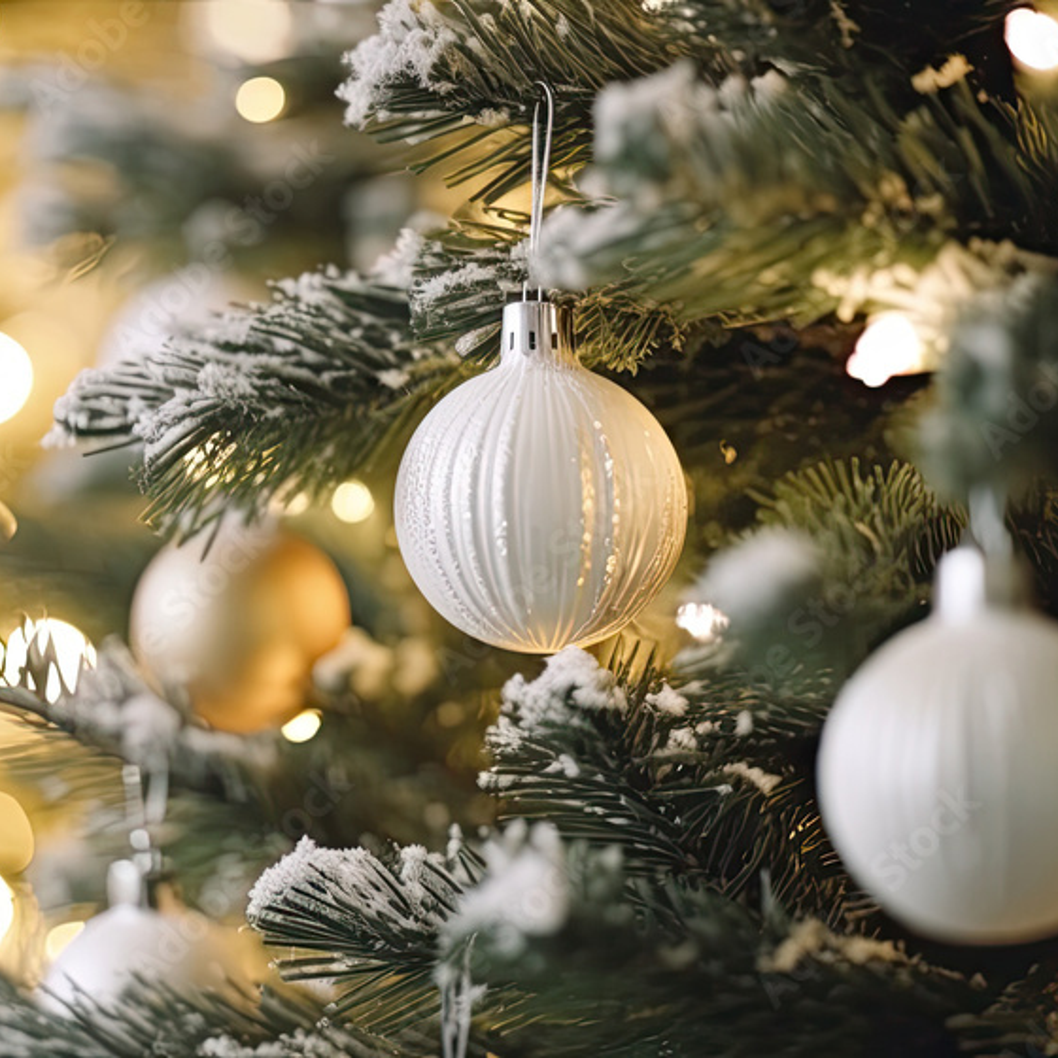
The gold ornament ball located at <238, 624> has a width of 60 millimetres.
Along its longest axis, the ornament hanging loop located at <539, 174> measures 45 millimetres.
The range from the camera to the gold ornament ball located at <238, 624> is 522 millimetres.
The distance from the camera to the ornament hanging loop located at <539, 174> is 372 millimetres.
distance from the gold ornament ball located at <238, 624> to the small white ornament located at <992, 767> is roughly 280 millimetres
